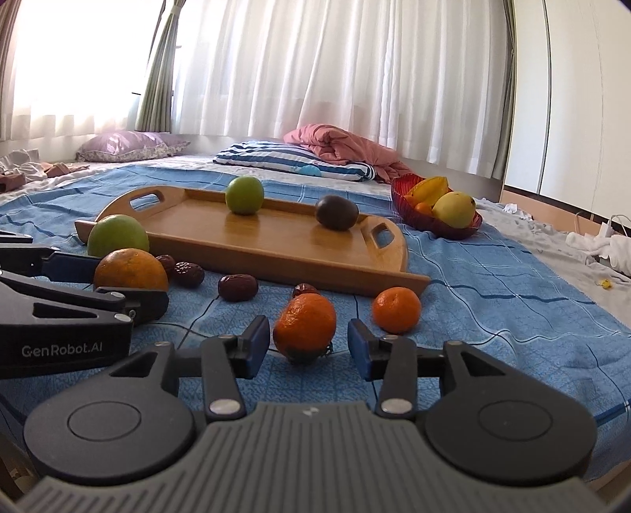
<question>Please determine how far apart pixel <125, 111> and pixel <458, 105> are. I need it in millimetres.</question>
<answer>2108</answer>
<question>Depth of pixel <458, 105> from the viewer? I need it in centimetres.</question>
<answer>158</answer>
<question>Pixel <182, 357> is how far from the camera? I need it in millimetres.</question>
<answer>83</answer>
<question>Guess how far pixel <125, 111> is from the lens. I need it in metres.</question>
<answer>1.39</answer>
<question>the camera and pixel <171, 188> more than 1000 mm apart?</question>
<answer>No.</answer>
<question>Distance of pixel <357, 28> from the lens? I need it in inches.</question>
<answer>58</answer>
